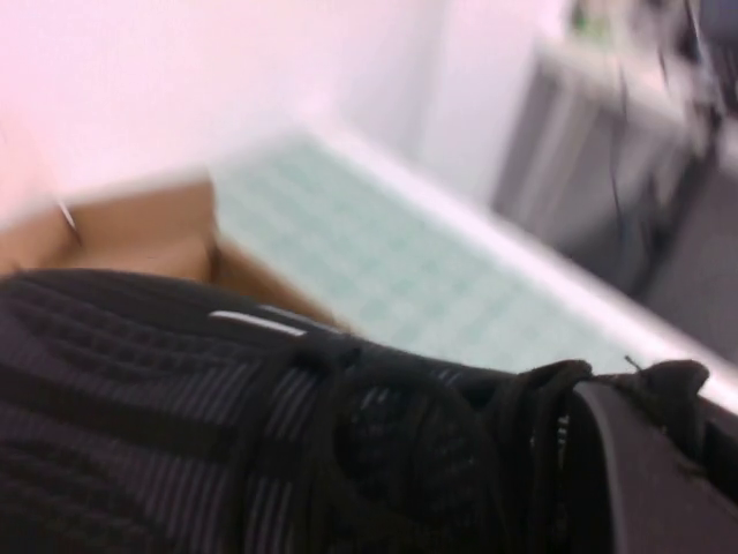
Q1. How far from the camera would you say point (280, 17) is? Answer in centimeters. Roughly is fine.
A1. From the viewpoint of this photo, point (280, 17) is 68 centimeters away.

Q2. How far from the camera would you say the box at (127, 231) is? Answer in centimeters. Roughly is fine.
A2. From the viewpoint of this photo, the box at (127, 231) is 55 centimeters away.

Q3. How far from the camera would you say point (276, 247) is? Answer in centimeters. Roughly is fine.
A3. From the viewpoint of this photo, point (276, 247) is 64 centimeters away.

